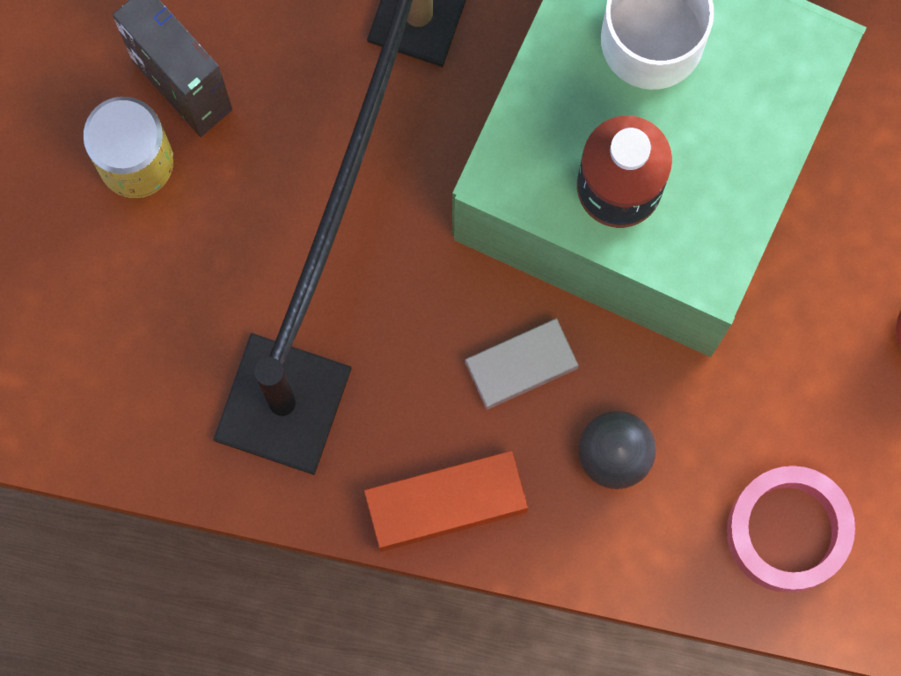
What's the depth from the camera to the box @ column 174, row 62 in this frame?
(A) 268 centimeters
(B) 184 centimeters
A
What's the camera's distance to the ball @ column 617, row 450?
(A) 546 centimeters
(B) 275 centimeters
B
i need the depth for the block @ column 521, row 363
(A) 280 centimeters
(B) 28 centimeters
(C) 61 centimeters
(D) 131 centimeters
A
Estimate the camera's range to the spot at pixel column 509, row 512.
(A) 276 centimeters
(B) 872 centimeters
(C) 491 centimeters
A
